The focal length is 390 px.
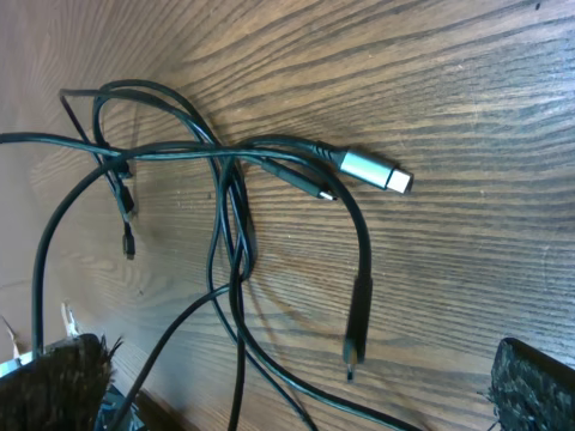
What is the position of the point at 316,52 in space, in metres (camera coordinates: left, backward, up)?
(-0.013, -0.169, 0.071)

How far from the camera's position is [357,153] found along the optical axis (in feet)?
0.53

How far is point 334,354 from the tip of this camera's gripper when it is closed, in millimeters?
131

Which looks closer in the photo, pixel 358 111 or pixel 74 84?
pixel 358 111

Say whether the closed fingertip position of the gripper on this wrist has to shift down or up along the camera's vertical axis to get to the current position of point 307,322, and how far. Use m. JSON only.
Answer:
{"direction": "down", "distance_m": 0.028}

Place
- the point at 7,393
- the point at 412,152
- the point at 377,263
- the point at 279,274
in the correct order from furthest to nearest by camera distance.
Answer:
the point at 279,274 > the point at 377,263 > the point at 412,152 > the point at 7,393

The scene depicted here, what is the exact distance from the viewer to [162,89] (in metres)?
0.28

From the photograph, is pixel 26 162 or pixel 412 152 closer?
pixel 412 152

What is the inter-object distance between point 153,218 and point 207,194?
0.11 m

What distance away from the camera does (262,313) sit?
26.1 cm

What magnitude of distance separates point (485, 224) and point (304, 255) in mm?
101

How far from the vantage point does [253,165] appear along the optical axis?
225 mm

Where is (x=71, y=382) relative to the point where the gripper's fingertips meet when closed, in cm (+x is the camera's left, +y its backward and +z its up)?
(4.8, 1.4, 0.0)

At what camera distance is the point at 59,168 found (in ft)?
1.99

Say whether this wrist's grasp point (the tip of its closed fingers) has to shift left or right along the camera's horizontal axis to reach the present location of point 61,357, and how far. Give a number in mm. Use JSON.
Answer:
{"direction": "left", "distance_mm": 49}

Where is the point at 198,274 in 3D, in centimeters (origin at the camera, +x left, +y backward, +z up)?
(7.3, -32.3, -4.8)

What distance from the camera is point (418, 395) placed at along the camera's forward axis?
177 millimetres

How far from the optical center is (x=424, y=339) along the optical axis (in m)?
0.17

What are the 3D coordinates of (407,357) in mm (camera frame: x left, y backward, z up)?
(-55, -176, -65)

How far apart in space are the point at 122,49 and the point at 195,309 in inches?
8.78

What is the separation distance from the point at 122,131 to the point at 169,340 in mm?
223

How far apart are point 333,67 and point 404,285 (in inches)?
3.87

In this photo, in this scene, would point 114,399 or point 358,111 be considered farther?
point 114,399

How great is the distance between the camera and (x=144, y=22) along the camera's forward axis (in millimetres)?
277

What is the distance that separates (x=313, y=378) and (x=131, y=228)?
26.7cm

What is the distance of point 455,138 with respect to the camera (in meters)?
0.13

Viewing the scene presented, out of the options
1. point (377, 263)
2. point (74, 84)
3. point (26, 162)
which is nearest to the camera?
point (377, 263)
